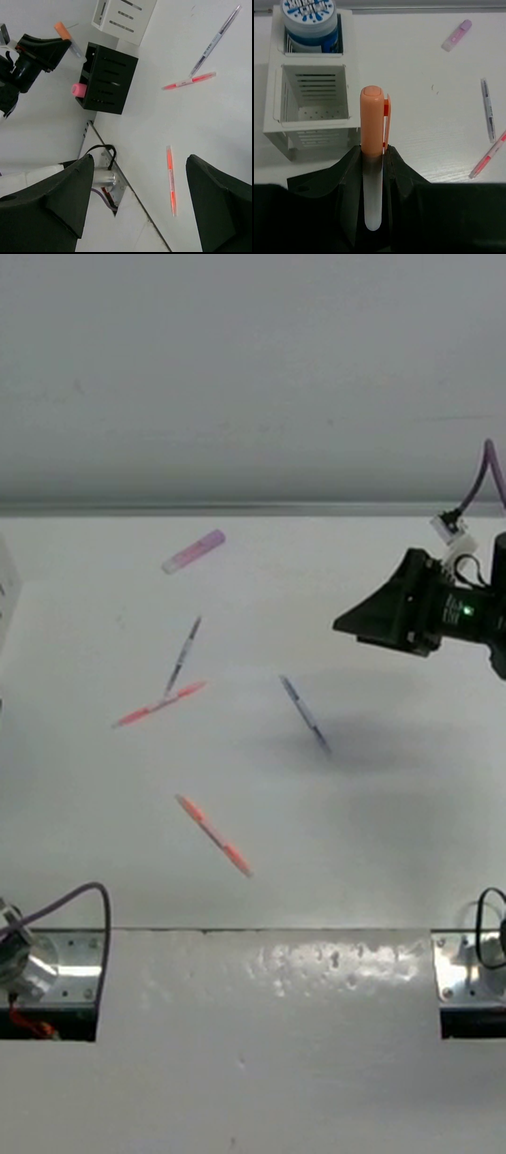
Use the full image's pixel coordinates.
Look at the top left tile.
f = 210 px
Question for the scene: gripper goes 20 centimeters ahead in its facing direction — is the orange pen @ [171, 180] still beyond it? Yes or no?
No

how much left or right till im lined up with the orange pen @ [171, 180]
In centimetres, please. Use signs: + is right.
6.4

